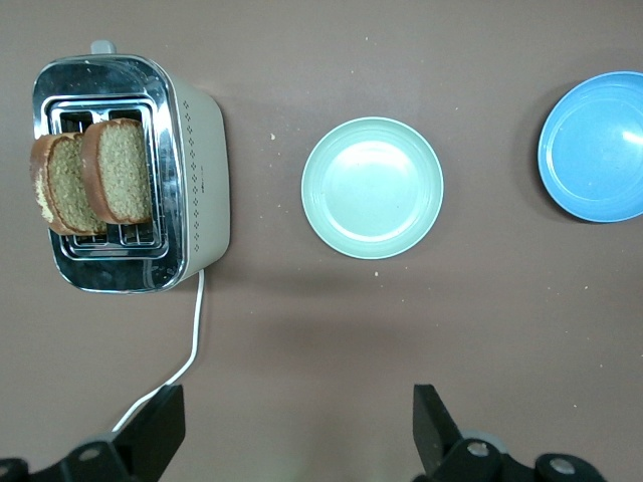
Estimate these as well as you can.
From the wrist camera view, is the bread slice at (56, 166) on the gripper's left side? Answer yes or no.
yes
you're the gripper. is the toaster at (81, 90) less than 600 mm from your fingertips? Answer yes or no.
yes
Quick one: fingertip distance to the plate at (372, 180)? No need to be exact. Answer in a sentence.
From the fingertips, the distance to the plate at (372, 180) comes to 435 mm.
Gripper frame: the bread slice at (56, 166)'s up/down offset from the tool axis? No need to be exact. Answer in a sentence.
The up/down move of the end effector in its own frame that lines it up with the bread slice at (56, 166) is 120 mm up.
